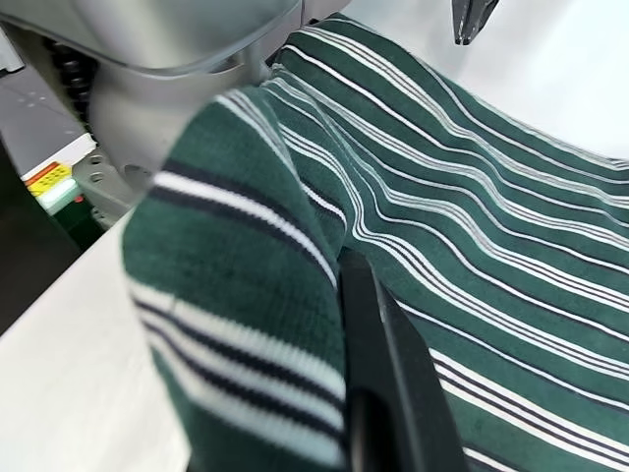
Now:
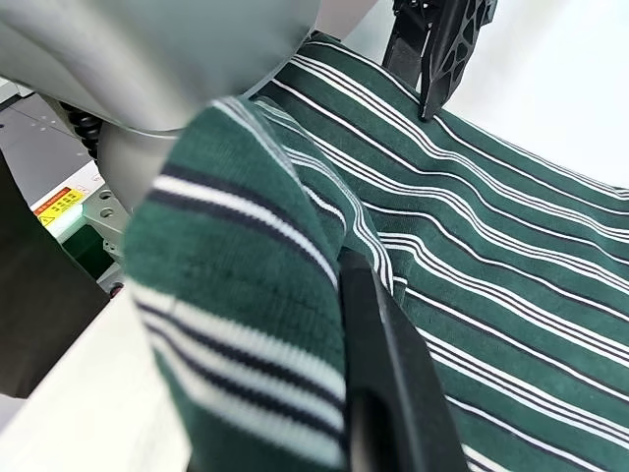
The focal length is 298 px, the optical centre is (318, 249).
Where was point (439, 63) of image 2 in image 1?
moved
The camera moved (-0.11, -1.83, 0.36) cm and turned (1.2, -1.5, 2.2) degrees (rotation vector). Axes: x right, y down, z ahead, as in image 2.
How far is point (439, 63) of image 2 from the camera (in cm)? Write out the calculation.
In image 1: it moved, so can't triangulate
Estimated depth ~ 16.6 cm
